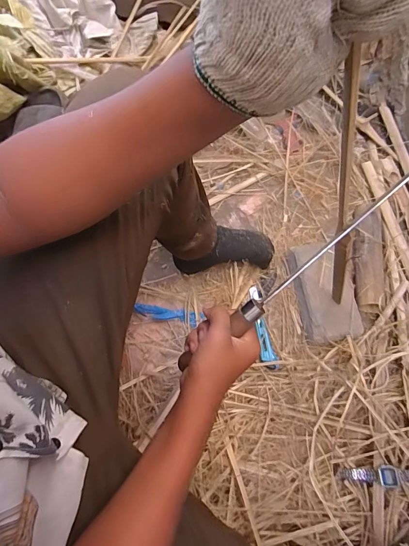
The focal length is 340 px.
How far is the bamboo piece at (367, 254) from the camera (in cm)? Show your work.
Edge pixels: (368, 216), (374, 313)
Physical size ≈ 21.3 cm
Apparent size = √((374 - 368)² + (313 - 216)²) = 97 px
Depth = focal length · physical size / apparent size = 340 · 21.3 / 97 = 74.7 cm
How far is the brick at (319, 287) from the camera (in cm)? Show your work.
Edge pixels: (311, 243), (337, 340)
Physical size ≈ 21.4 cm
Apparent size = √((337 - 311)² + (340 - 243)²) = 100 px
Depth = focal length · physical size / apparent size = 340 · 21.4 / 100 = 72.8 cm
